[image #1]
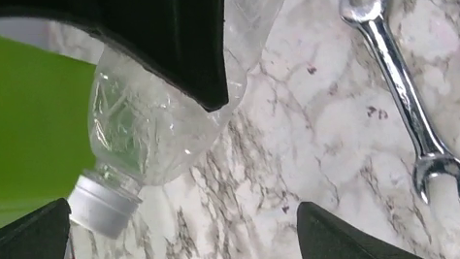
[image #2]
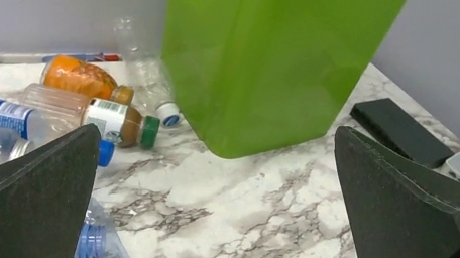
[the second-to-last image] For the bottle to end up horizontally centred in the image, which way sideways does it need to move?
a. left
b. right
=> b. right
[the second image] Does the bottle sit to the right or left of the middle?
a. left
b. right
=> a. left
